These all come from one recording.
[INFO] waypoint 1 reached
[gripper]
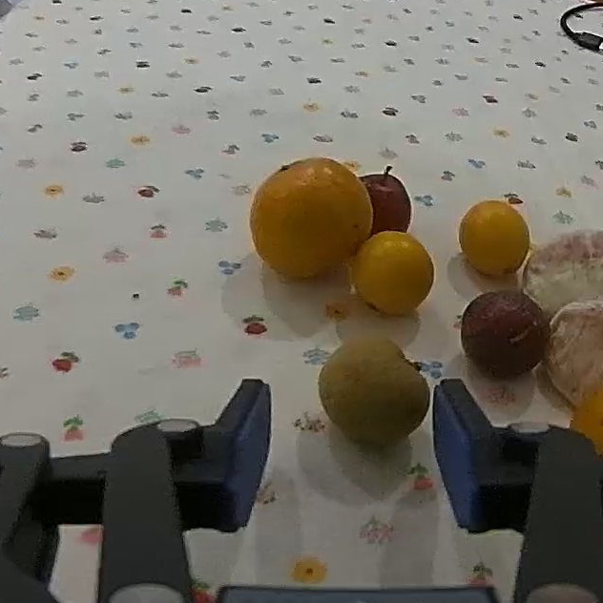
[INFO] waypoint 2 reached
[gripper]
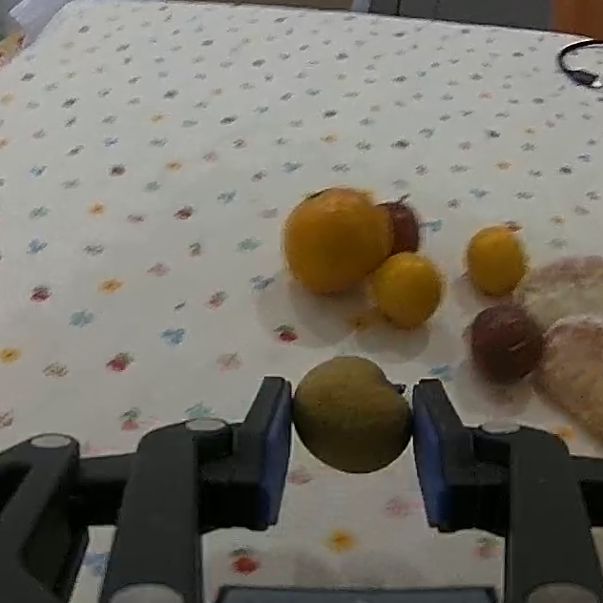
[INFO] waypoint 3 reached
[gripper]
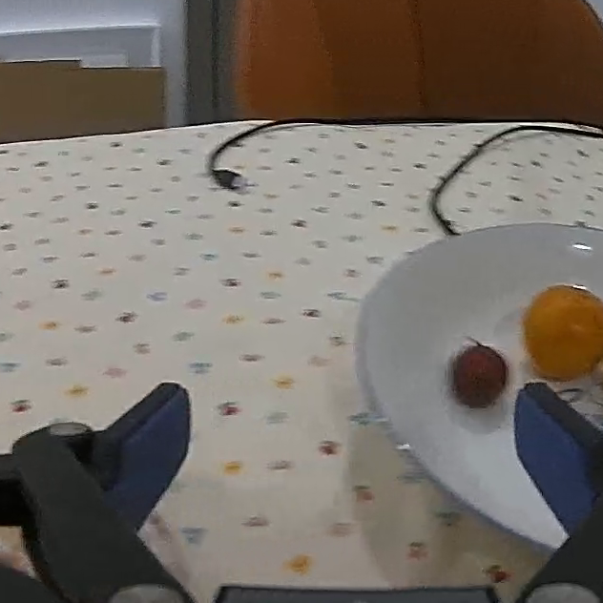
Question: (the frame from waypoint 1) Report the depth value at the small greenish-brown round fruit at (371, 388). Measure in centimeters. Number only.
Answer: 17.0

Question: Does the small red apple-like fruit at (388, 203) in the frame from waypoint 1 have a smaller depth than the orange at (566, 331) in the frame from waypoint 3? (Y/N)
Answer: Y

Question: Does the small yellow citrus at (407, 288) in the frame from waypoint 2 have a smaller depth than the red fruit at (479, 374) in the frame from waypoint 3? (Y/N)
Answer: Y

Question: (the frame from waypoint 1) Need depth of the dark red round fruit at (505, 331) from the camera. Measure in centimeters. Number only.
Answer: 19.4

